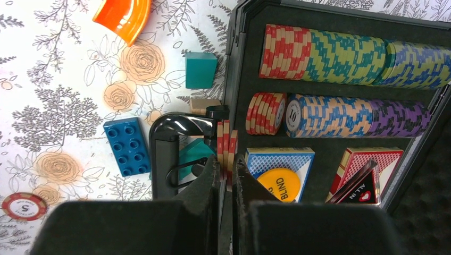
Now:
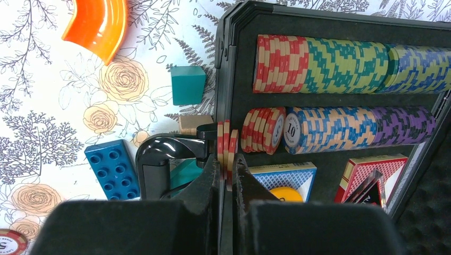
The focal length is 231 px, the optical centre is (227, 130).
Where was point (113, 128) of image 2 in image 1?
[130, 106]
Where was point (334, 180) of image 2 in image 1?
[331, 167]
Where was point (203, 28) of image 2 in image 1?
[217, 18]
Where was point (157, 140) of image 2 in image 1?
[169, 118]
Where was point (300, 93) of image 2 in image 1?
[302, 80]
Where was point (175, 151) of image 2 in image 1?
[185, 128]
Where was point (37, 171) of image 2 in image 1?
[60, 142]
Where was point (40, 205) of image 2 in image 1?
[60, 173]
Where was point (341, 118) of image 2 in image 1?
[339, 106]
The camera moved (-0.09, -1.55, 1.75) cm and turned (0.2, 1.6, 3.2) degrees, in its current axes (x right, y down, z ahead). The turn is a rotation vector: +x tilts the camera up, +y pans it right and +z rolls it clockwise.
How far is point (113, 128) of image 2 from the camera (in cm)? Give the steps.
Same point in image 1: (130, 106)
Lens distortion: small
Without the rotation = (130, 106) rotated by (-0.2, -1.6, -3.2) degrees = (121, 112)
Parallax in y = 112 - 128 = -16 px
Pixels from centre = 112 - 130 = -18 px
Depth = (focal length * move down - pixels from centre * move ahead) / parallax = (231 * (-1.55) - (-18) * 1.75) / (-16) = (-358.05 - (-31.5)) / (-16) = -326.55 / (-16) = 20.4 cm
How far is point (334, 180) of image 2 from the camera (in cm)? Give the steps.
Same point in image 1: (331, 167)
Lens distortion: small
Without the rotation = (331, 167) rotated by (-0.2, -1.6, -3.2) degrees = (325, 162)
Parallax in y = 162 - 180 = -18 px
Pixels from centre = 162 - 130 = 32 px
Depth = (focal length * move down - pixels from centre * move ahead) / parallax = (231 * (-1.55) - 32 * 1.75) / (-18) = (-358.05 - 56) / (-18) = -414.05 / (-18) = 23.0 cm
